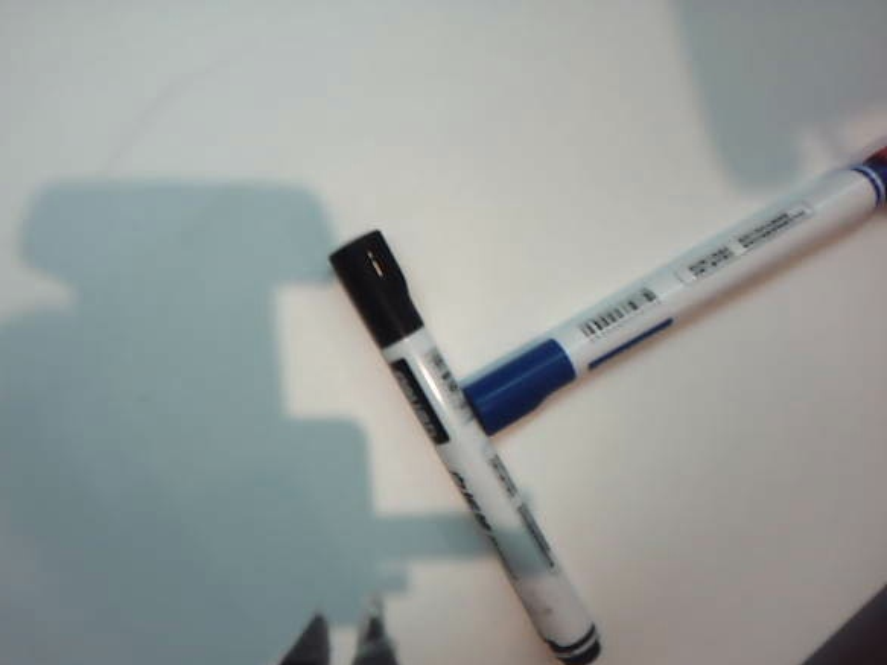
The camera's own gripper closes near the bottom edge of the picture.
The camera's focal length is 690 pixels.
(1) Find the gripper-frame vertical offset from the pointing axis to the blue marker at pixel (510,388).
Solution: 2.2 cm down
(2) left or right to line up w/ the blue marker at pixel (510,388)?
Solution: Right
